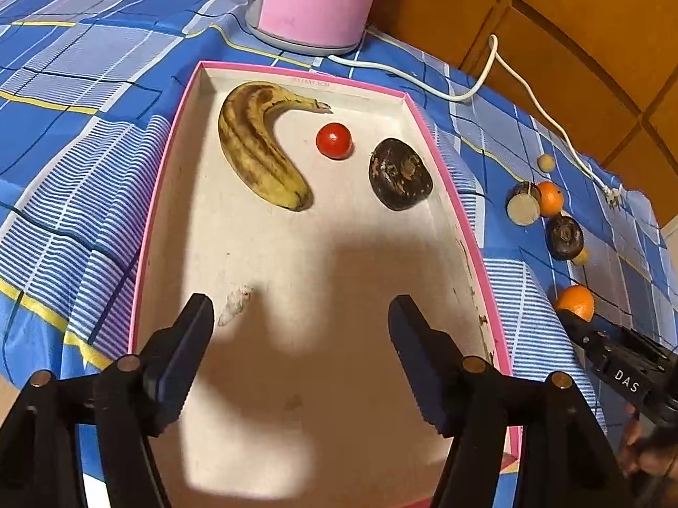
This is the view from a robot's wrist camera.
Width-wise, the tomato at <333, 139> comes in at 2.5 cm.
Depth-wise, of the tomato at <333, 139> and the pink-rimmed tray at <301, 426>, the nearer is the pink-rimmed tray.
